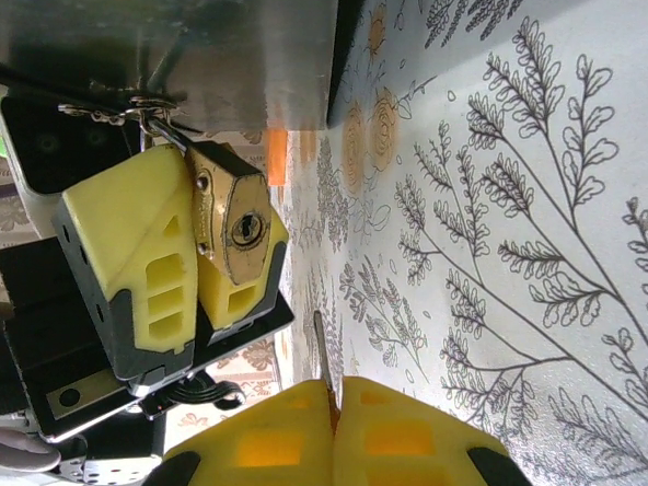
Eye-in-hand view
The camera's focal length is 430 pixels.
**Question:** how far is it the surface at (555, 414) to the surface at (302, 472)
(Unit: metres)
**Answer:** Somewhere around 0.046 metres.

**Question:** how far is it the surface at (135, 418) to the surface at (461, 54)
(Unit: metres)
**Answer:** Somewhere around 0.252 metres.

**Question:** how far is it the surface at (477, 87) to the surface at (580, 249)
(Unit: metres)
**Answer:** Somewhere around 0.045 metres.

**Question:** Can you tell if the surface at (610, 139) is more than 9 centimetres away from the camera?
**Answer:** nope

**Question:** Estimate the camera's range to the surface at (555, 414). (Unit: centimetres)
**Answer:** That's 7.4 centimetres.

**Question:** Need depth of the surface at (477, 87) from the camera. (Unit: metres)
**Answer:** Its depth is about 0.093 metres.

